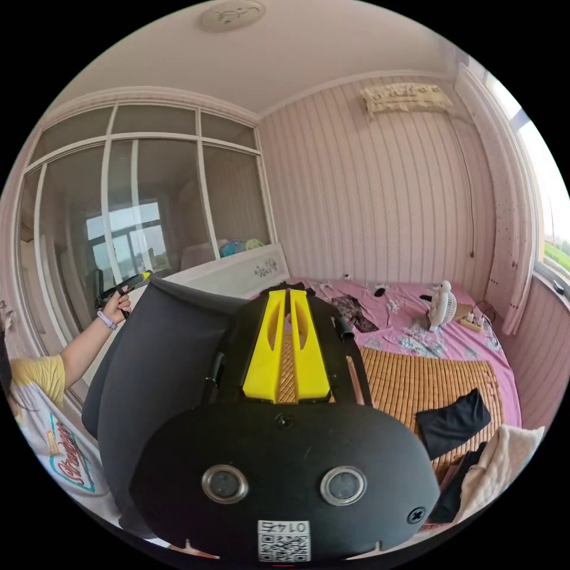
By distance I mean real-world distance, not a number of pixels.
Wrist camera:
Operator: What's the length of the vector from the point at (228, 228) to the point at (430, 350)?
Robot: approx. 2.16 m
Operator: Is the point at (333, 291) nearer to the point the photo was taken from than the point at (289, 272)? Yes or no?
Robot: yes
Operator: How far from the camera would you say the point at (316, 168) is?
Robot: approx. 1.66 m
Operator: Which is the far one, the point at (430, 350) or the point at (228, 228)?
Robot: the point at (228, 228)
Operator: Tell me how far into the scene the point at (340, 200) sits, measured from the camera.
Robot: approx. 1.67 m
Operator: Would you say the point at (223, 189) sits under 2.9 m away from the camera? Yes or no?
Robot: yes
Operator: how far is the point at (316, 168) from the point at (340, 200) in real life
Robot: approx. 0.50 m
